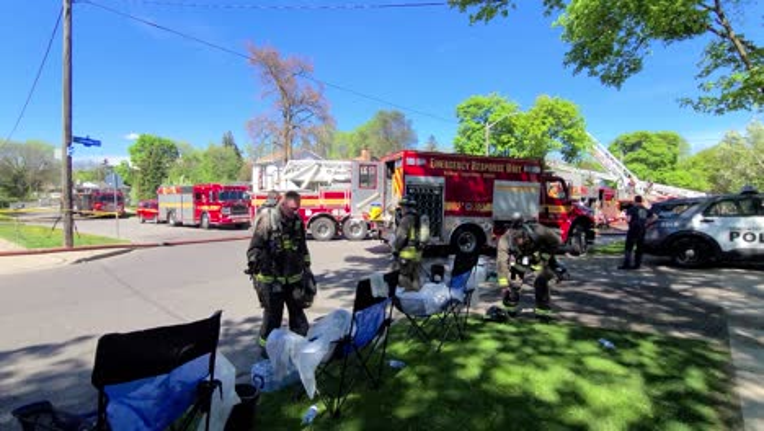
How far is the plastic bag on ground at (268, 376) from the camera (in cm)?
369.7
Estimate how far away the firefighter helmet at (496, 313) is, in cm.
616.2
